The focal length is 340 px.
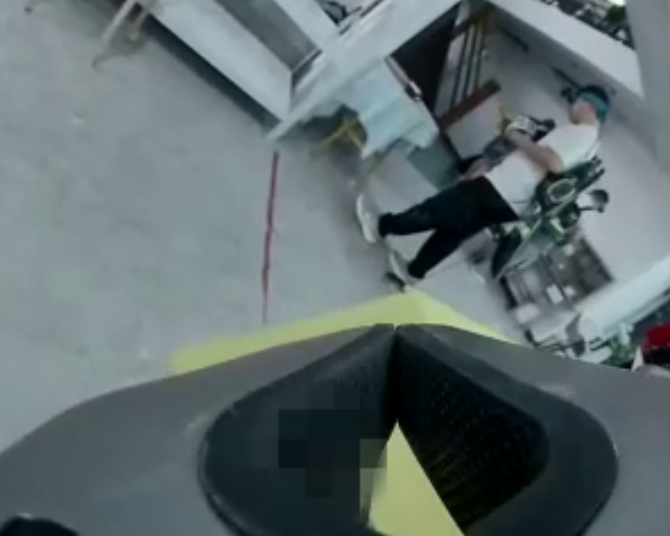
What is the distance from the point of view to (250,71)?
1.55 m

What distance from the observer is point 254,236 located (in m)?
1.36

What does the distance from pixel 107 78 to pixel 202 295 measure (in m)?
0.85

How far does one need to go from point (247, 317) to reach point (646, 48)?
3.54 metres

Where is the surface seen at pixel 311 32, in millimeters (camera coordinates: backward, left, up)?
(-1324, 143, 1063)

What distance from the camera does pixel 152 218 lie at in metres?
1.03

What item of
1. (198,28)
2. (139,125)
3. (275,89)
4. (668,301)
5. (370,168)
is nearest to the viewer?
(139,125)

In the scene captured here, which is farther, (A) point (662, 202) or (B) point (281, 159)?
(A) point (662, 202)

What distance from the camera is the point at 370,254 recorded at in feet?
6.60

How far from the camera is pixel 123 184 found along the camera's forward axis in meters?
0.98

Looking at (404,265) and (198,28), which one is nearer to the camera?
(198,28)

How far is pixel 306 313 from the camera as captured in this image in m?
1.41

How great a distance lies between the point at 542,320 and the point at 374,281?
111.08 inches

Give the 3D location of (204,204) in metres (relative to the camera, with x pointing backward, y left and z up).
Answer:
(-1.217, 0.476, 0.211)

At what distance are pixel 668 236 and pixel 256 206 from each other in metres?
4.37

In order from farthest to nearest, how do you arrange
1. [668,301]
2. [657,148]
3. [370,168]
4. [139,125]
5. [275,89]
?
[668,301] → [657,148] → [370,168] → [275,89] → [139,125]

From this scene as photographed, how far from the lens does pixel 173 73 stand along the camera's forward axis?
131.5cm

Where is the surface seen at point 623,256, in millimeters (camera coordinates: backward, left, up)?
(-3241, -3319, -88)

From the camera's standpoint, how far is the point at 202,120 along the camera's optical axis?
137.0cm

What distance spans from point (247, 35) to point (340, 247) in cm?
138.0

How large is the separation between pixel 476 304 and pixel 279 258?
7.690ft

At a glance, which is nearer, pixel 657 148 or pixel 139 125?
pixel 139 125

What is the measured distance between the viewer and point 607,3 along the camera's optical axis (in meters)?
2.99
